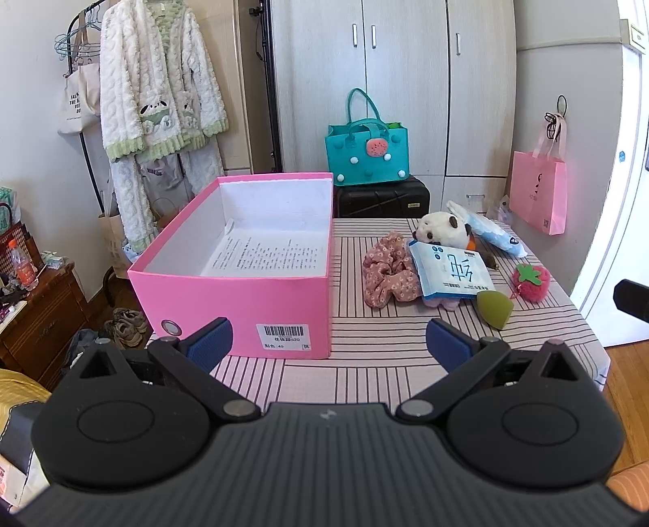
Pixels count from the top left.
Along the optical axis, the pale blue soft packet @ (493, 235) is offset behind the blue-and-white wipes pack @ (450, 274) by 77 millimeters.
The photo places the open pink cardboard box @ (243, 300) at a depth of 261 millimeters.
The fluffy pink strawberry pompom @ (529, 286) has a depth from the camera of 348 millimeters.
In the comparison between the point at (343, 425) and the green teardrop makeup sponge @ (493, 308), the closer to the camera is the point at (343, 425).
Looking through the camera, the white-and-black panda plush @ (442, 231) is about 402 millimeters away.
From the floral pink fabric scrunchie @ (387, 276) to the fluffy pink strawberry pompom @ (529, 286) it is 206 millimeters.
